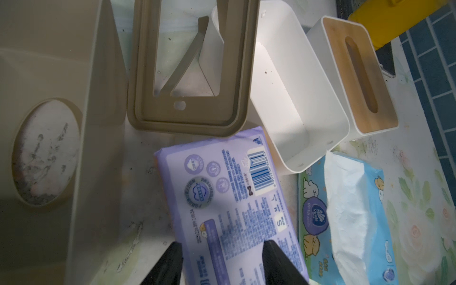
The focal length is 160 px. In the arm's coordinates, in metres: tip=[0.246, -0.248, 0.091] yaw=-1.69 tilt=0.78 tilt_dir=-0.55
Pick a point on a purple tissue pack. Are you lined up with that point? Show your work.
Purple tissue pack: at (229, 187)
Spot straight below the gripper: (216, 238)
Offset right in the image ≈ 0.009 m
Offset up in the image ≈ 0.030 m
Image right, in the arm's axes = (cos(yaw), sin(yaw)) = (cos(-1.69), sin(-1.69)) = (-0.119, -0.993)
Image up, in the arm's axes = (-sin(yaw), cos(yaw)) = (0.993, -0.119)
Move = offset right × image right + offset up × image up = 0.009 × (-0.119, -0.993) + 0.030 × (0.993, -0.119) = (0.029, -0.013) m
Goal = tip + move = (0.246, -0.248) + (0.029, -0.013) = (0.275, -0.261) m
Length of the move = √(0.029² + (-0.013)²) = 0.032 m
Lined up (within 0.02 m)? 0.032 ≥ 0.02, so no
